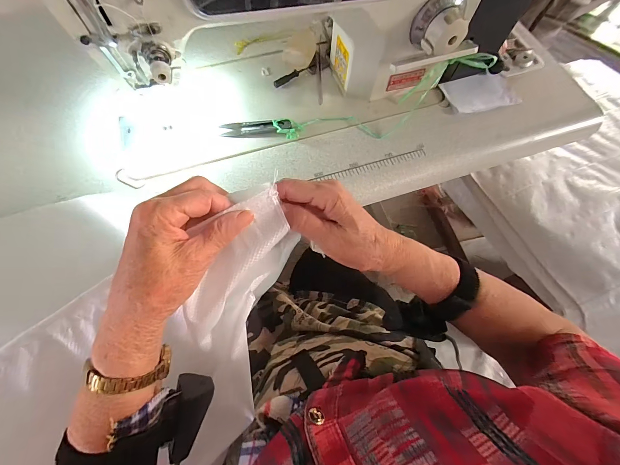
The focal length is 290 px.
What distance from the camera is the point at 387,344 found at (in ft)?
1.27

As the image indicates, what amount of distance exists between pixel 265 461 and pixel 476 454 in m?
0.15

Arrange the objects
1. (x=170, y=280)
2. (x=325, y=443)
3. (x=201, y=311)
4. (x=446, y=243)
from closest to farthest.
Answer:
(x=170, y=280)
(x=325, y=443)
(x=201, y=311)
(x=446, y=243)

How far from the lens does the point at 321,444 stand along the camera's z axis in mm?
213

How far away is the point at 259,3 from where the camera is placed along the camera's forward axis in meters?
0.27

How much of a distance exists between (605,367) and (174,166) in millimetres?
470

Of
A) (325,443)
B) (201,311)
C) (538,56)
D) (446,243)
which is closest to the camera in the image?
(325,443)

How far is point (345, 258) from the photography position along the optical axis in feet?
0.82

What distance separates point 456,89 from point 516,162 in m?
0.23

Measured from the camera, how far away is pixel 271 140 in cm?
38.9

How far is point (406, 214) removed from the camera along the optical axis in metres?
1.06

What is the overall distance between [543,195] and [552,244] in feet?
0.31

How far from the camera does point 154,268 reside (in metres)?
0.19

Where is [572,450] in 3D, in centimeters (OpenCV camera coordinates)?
(15.9, 13.2, 17.4)

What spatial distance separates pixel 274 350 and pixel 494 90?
1.637ft

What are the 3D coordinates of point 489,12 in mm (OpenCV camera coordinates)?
(216, -265, 346)

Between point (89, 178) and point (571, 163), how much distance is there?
2.616 ft

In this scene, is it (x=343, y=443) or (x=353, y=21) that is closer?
(x=343, y=443)

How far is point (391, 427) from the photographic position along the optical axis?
21.7cm

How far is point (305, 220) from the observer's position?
238mm

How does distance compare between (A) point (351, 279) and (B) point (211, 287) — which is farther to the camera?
(A) point (351, 279)

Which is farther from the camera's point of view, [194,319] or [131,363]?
[194,319]

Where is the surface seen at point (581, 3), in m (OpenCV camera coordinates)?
(1.311, -1.108, 1.389)
